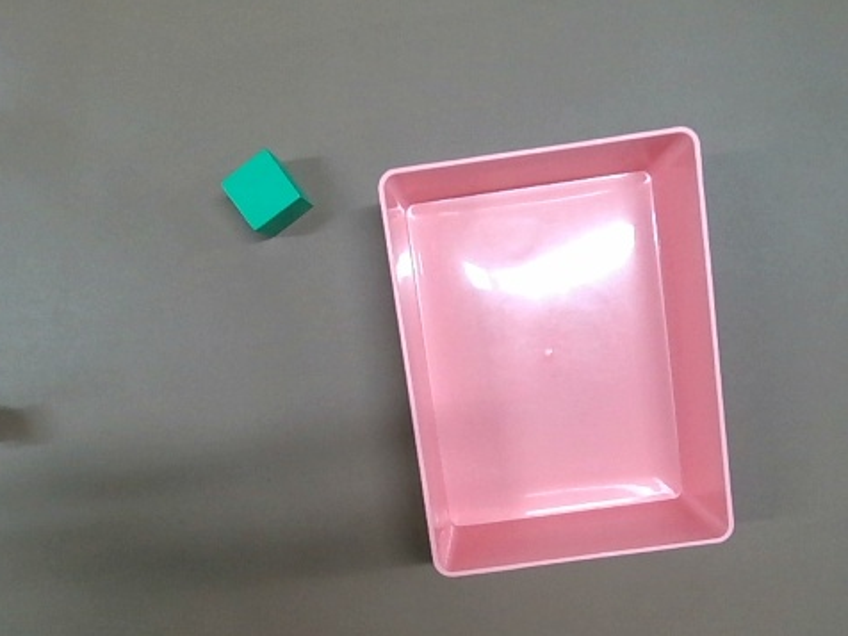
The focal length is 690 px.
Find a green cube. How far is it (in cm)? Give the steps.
Location: (269, 200)
Endpoints: (242, 213), (290, 176)
Apparent span = sqrt((290 - 242)^2 + (213 - 176)^2) = 61 px
Actual span: about 5.1 cm
Depth = focal length * actual span / apparent span = 690 * 5.1 / 61 = 57.7 cm
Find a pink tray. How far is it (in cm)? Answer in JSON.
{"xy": [551, 271], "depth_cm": 61.3}
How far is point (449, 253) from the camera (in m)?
0.614
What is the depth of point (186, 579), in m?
0.668
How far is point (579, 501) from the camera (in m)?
0.645
